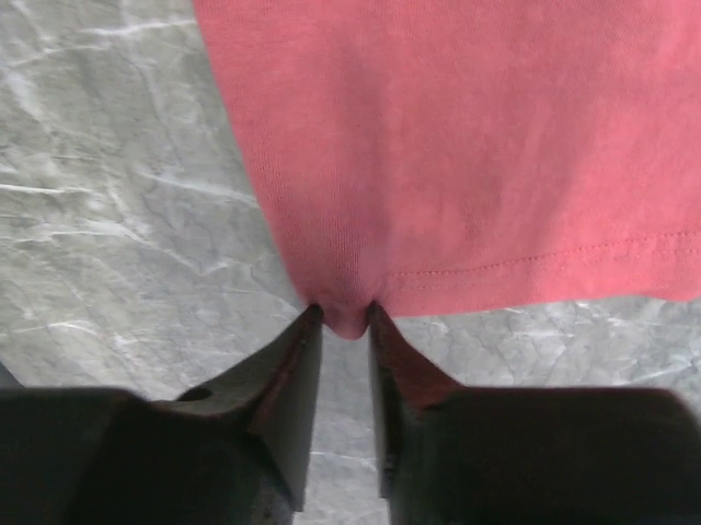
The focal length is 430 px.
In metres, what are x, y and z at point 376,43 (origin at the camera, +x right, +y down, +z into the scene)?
(0.004, -0.049, 0.097)

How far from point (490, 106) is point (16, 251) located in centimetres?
14.1

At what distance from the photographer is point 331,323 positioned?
152mm

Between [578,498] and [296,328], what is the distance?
9.4 centimetres

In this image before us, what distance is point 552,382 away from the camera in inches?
7.43

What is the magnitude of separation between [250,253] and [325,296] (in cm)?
2.9

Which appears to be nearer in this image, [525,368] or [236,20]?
[236,20]

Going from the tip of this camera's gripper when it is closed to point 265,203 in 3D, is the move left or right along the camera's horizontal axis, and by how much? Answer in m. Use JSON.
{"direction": "left", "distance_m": 0.021}

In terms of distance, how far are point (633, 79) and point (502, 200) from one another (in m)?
0.04

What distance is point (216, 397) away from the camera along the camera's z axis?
0.07m

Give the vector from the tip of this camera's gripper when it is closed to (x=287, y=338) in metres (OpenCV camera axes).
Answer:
(-0.013, 0.001, -0.041)

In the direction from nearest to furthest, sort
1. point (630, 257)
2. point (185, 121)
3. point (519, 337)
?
point (185, 121) → point (630, 257) → point (519, 337)

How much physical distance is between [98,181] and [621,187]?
0.481 ft

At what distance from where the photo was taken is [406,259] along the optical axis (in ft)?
0.45

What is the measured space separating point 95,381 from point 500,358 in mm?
161

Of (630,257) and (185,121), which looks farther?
(630,257)

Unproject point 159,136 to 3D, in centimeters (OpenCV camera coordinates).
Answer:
(-5.1, -3.2, 10.8)

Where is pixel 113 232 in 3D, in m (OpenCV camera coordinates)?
(-0.072, -0.008, 0.126)

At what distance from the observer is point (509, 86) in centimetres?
10.5

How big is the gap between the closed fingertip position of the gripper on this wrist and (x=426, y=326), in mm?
33

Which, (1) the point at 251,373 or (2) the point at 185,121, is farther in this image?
(2) the point at 185,121

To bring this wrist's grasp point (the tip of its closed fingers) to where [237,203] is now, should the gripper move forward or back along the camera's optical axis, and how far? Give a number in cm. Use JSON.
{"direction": "back", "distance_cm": 2.7}

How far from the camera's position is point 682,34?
0.10 meters

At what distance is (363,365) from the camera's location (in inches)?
6.80

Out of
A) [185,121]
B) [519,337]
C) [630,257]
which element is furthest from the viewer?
[519,337]

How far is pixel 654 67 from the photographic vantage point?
105 millimetres

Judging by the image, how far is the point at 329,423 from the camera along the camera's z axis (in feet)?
0.65
